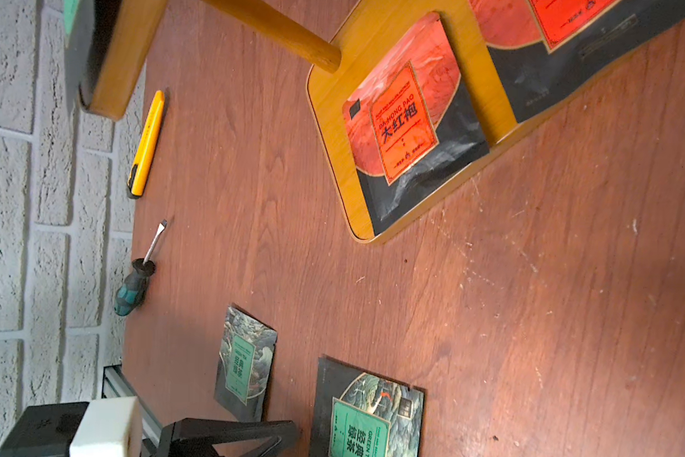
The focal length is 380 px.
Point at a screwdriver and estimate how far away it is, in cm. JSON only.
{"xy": [132, 291], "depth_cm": 50.2}
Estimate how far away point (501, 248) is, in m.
0.182
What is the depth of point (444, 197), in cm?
20.2
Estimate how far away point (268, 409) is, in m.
0.311
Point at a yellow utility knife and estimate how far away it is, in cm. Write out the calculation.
Pixel: (147, 145)
Edges: (132, 198), (161, 91)
Span in pixels = √((161 − 132)² + (198 − 91)²) = 111 px
Actual span ≈ 14.7 cm
Distance = focal length × actual span / span in pixels = 380 × 14.7 / 111 = 50.3 cm
